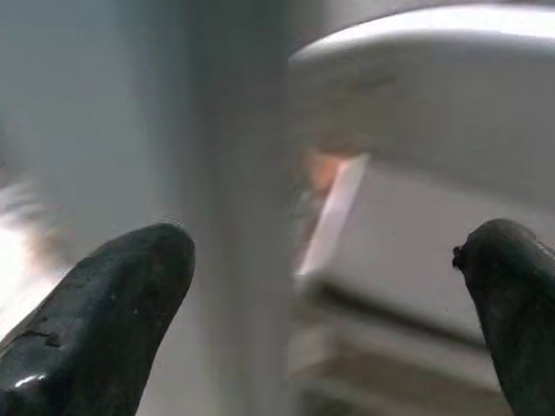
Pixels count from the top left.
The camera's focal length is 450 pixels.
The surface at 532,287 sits 3 inches from the camera.
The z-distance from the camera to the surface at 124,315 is 3 inches.
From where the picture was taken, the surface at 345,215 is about 20 inches away.
